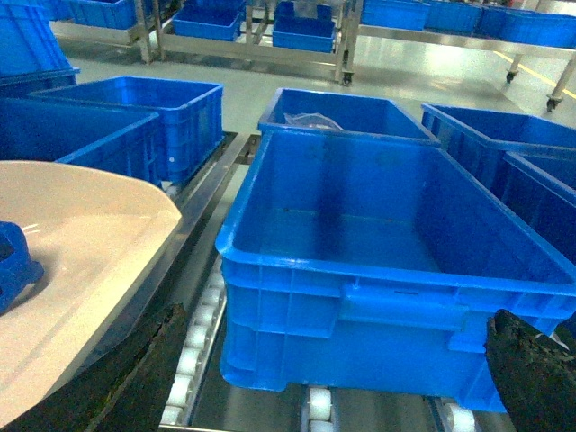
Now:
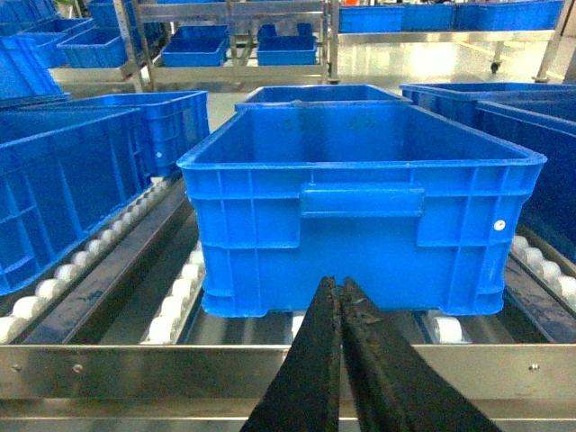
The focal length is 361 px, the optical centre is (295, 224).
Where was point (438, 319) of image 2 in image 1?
[453, 408]
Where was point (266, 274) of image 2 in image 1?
[292, 354]
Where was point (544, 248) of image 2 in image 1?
hidden
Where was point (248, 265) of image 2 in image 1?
[275, 345]
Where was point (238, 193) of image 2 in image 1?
[277, 284]
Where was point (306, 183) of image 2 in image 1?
[349, 284]
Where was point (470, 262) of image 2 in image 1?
hidden
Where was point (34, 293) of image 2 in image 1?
hidden
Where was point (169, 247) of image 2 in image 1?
[181, 278]
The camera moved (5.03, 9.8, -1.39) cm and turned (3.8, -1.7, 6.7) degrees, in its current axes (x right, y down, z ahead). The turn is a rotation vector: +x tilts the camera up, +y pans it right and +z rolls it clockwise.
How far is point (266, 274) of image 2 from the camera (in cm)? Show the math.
Same point in image 1: (292, 354)
Lens distortion: small
With the camera's turn undone = (292, 354) rotated by (-3.8, 1.7, -6.7) degrees = (320, 381)
Shift in y = 381 - 274 = 107 px
Pixels from centre = 381 - 224 = 157 px
Depth = (focal length * move down - pixels from centre * move ahead) / shift = (361 * 9.8 - 157 * (-1.39)) / 107 = (3537.8 - (-218.23)) / 107 = 3756.03 / 107 = 35.1 cm
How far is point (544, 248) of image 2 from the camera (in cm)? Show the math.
Same point in image 1: hidden, so can't triangulate
Depth by eye ~ 52.2 cm
